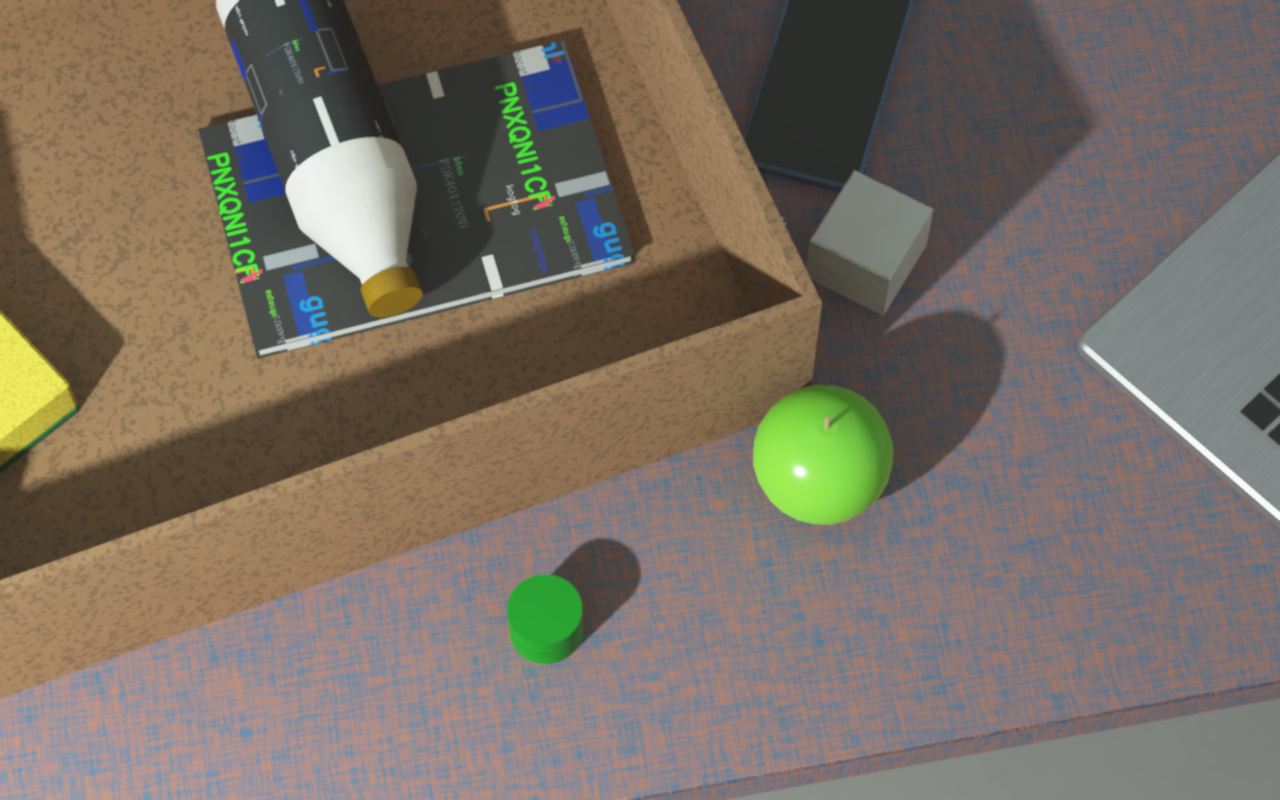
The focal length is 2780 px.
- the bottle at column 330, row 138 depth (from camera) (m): 1.5
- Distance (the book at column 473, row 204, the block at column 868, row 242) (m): 0.2
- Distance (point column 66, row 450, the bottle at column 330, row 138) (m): 0.2
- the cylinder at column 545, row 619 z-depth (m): 1.4
